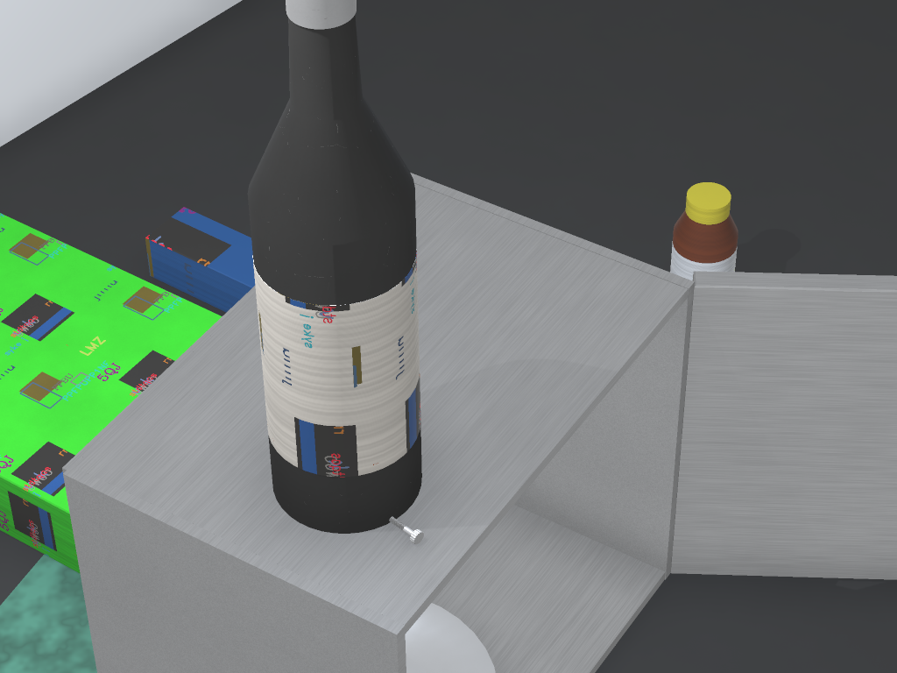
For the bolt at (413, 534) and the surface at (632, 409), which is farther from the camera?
The surface at (632, 409)
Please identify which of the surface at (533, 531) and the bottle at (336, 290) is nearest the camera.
The bottle at (336, 290)
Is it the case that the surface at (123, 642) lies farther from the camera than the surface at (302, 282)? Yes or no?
Yes
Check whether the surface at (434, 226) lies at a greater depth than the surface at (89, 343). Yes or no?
No
